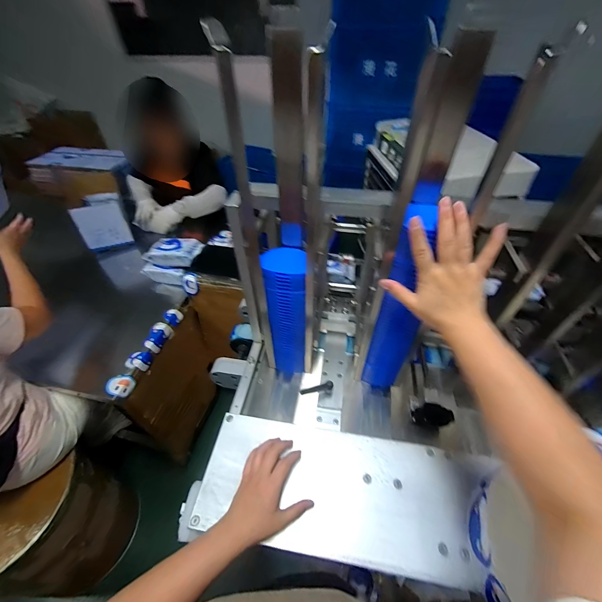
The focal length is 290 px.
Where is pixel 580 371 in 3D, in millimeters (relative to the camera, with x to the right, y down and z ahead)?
(513, 130, 525)

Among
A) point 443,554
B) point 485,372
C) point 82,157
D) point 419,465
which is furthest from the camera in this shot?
point 82,157

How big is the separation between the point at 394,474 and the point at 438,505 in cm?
7.2

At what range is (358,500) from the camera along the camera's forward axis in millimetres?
466

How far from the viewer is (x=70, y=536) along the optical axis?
836 millimetres

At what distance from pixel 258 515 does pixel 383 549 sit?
7.60 inches

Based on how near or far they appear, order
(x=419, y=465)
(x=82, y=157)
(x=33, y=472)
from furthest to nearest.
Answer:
(x=82, y=157)
(x=33, y=472)
(x=419, y=465)

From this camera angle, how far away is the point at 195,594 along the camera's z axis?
35.1 centimetres

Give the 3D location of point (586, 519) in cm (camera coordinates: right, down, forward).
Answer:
(24.1, 18.4, 24.1)

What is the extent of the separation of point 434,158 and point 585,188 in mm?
164

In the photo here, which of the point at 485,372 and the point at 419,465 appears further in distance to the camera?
the point at 419,465

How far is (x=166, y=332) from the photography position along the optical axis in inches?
39.49

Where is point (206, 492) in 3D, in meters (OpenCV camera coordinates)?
(-0.154, 0.310, 0.464)

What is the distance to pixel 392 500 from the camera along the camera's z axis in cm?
45.9

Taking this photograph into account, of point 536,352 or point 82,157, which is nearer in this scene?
point 536,352

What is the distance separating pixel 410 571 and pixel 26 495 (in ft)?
3.360

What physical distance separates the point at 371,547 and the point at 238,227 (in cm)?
52.8

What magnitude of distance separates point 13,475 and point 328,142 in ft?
8.667

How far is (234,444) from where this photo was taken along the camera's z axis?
516 mm

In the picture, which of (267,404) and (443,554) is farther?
(267,404)

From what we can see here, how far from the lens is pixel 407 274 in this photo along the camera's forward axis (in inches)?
16.53

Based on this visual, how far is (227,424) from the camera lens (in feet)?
1.761

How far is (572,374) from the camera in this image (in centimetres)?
53.3
